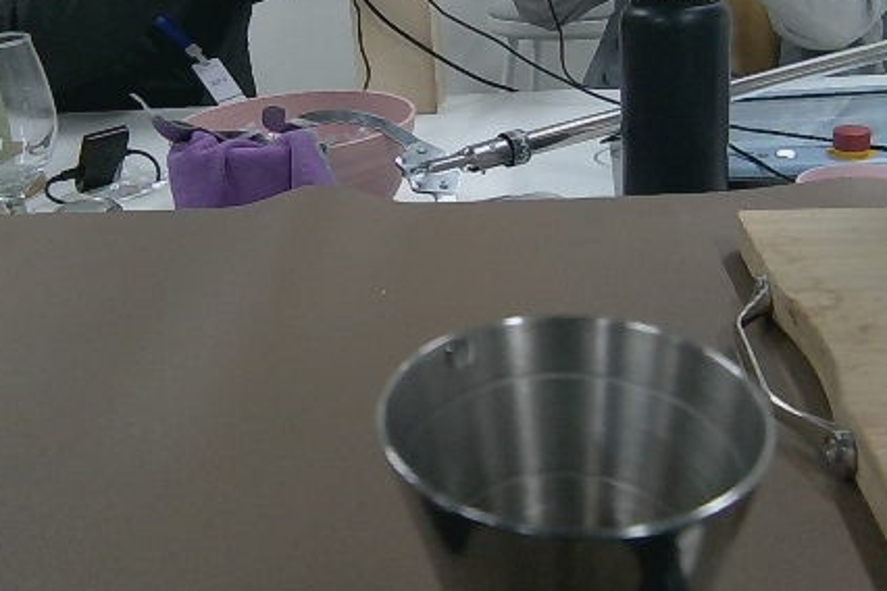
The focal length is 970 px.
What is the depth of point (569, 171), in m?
0.859
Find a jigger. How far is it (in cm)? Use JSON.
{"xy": [579, 458], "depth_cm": 13.9}
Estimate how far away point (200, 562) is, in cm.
26.8
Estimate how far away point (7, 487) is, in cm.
31.0
